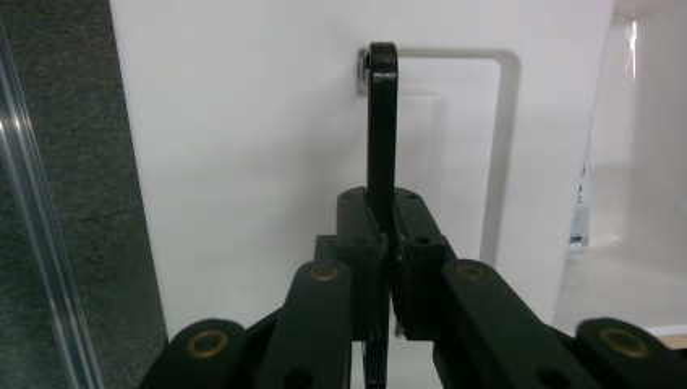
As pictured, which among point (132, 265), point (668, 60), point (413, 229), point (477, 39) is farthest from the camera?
point (132, 265)

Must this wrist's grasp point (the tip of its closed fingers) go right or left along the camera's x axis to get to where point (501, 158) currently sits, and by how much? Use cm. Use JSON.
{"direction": "right", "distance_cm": 6.8}

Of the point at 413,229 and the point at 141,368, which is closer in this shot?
the point at 413,229

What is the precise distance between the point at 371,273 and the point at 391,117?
4.0cm

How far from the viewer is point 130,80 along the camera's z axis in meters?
0.14

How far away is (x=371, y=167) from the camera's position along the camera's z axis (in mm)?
94

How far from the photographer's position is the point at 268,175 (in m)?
0.17

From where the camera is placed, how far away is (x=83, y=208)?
0.91 meters

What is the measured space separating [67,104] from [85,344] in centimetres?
64.7

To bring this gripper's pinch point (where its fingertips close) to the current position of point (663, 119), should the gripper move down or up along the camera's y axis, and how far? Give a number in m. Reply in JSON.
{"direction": "up", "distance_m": 0.066}

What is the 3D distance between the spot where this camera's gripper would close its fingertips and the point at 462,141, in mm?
81

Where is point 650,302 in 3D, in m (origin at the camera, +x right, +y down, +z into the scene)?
(0.217, 0.076, 0.244)

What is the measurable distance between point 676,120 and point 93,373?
1.32 meters

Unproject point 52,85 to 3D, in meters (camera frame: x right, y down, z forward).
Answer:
(-0.712, -0.268, 0.856)

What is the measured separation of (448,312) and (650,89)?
33.3 cm

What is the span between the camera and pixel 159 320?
0.98m

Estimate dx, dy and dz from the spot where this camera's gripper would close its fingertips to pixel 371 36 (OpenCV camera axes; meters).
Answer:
(0.002, -0.072, 0.033)

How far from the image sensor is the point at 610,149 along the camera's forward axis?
0.30 m

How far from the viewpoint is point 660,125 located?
0.28 m

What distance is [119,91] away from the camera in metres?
0.88

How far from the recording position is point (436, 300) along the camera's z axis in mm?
80

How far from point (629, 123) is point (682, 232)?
96 mm

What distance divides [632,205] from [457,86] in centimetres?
25.1

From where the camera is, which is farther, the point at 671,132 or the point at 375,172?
the point at 671,132

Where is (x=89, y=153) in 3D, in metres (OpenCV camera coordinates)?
(-0.646, -0.104, 0.892)

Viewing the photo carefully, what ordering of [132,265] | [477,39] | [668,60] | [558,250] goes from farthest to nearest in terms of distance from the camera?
1. [132,265]
2. [668,60]
3. [558,250]
4. [477,39]

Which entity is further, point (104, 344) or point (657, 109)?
point (104, 344)
